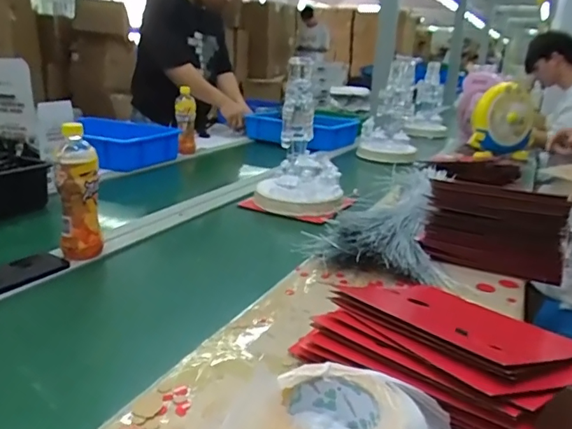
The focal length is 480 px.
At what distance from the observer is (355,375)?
0.440m

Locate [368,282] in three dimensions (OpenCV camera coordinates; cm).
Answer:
(13.0, 10.8, 75.9)

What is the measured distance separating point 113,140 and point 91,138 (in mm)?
62

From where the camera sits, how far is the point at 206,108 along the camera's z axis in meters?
2.129

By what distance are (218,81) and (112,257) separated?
5.377 feet

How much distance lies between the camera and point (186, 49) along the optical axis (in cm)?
214.6

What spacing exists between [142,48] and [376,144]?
3.730ft

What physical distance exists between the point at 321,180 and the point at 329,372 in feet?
2.355

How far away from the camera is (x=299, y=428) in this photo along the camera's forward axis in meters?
0.369

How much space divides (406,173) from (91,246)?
2.708ft

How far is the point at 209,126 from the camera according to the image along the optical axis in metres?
2.138

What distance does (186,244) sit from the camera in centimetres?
101.1

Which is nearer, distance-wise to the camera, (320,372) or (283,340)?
(320,372)

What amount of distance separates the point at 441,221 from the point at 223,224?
461 mm

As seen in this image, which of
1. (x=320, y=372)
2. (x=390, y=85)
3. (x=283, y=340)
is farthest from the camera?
(x=390, y=85)

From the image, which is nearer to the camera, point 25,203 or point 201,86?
point 25,203

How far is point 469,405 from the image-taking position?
0.416m

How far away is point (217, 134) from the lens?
84.00 inches

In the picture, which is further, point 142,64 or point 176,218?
point 142,64

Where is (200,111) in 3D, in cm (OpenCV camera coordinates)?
(-37.8, -45.4, 212.6)

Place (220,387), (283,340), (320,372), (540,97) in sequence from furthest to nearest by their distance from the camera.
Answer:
(540,97) → (283,340) → (220,387) → (320,372)

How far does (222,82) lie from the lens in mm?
2281

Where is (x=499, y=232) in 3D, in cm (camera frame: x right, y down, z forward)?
(35.3, 2.9, 80.0)
